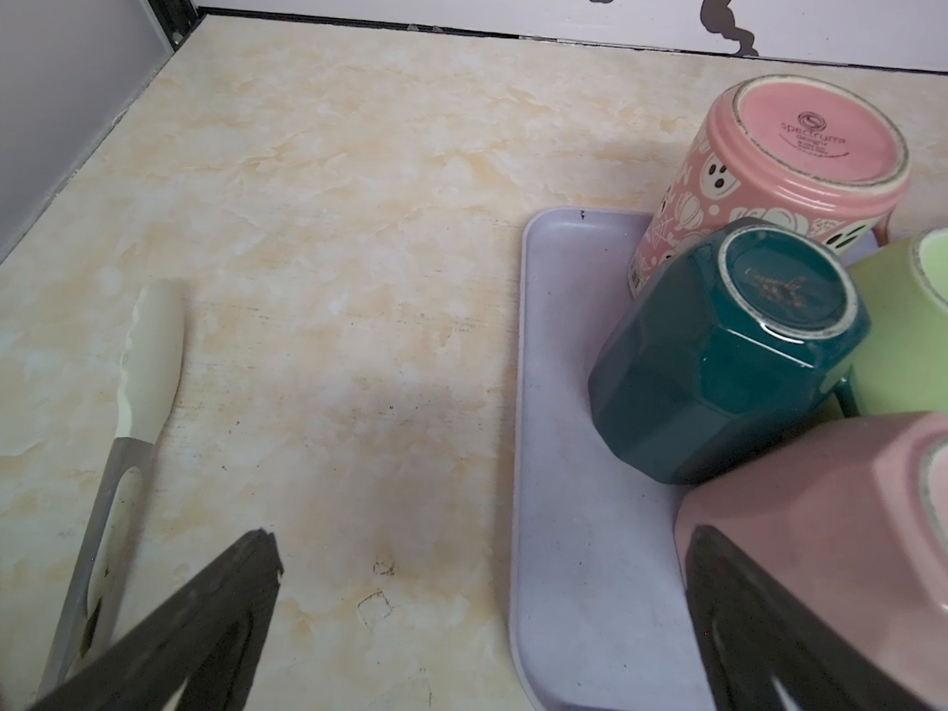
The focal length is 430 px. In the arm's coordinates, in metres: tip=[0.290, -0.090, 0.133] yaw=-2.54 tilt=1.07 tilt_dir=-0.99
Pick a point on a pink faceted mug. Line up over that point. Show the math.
Pink faceted mug: at (915, 544)
Spot straight below the gripper: (467, 590)
Offset right in the image ~ 0.114 m
Offset up in the image ~ 0.003 m
Image right, in the arm's axes = (cos(yaw), sin(yaw)) = (cos(-2.54), sin(-2.54)) = (-0.824, -0.566)
Image up, in the arm's axes = (-sin(yaw), cos(yaw)) = (0.566, -0.824)
Move = offset right * image right + offset up * image up = 0.114 * (-0.824, -0.566) + 0.003 * (0.566, -0.824) = (-0.092, -0.067) m
Target = tip + move = (0.290, -0.090) + (-0.092, -0.067) = (0.198, -0.157) m
Distance to move = sqrt((-0.092)**2 + (-0.067)**2) = 0.114 m
Lined up before the move (within 0.02 m)? 0.114 >= 0.02, so no
